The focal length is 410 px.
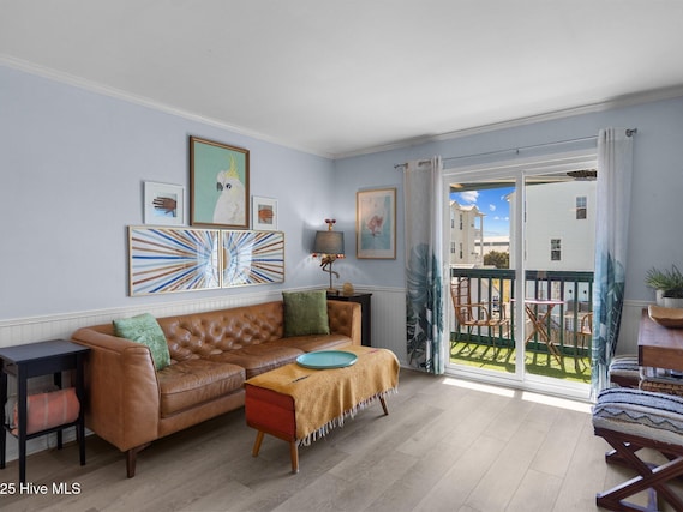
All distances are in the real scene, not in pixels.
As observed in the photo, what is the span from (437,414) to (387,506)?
132 centimetres

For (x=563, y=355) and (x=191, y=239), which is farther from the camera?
(x=563, y=355)

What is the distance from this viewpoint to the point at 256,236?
14.4ft

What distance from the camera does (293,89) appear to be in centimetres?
319

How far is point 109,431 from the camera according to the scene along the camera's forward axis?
2.61 m

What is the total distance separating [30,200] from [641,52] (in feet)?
13.6

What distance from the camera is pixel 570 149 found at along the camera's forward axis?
12.0 feet

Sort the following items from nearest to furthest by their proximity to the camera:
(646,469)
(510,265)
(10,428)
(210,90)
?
(646,469)
(10,428)
(210,90)
(510,265)

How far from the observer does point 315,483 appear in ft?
7.85

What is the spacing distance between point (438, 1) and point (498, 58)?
0.80 metres

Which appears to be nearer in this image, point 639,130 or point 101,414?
point 101,414

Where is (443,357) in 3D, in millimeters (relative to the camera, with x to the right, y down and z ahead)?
(1117, 1113, 4409)

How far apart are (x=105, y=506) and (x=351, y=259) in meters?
3.58

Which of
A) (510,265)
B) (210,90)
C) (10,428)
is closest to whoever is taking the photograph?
(10,428)

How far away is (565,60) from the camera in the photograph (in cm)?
267

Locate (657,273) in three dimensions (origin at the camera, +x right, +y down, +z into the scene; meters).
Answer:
(2.53, 0.14, 3.18)

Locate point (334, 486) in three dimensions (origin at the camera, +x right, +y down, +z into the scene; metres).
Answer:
(-0.04, 1.34, 2.37)

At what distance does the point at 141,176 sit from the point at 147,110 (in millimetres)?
562

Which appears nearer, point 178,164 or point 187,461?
point 187,461

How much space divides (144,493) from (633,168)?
13.8 ft

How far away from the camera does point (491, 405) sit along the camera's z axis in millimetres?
3528

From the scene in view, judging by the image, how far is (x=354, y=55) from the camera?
8.63 ft

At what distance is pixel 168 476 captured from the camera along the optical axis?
2.52 metres
